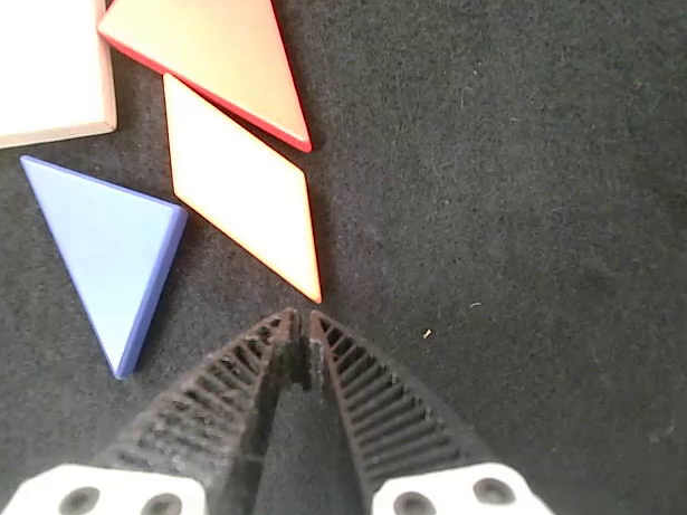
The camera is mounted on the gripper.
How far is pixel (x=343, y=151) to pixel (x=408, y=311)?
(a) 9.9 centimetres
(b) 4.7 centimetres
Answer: b
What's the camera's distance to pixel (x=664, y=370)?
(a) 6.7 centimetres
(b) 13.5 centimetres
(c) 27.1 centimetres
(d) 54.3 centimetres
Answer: b
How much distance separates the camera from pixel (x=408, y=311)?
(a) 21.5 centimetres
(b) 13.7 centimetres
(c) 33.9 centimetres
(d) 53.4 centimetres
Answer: b
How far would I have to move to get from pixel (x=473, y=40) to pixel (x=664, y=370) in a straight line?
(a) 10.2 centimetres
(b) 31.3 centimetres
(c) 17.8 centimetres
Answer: a
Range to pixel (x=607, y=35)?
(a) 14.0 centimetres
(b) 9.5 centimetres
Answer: a
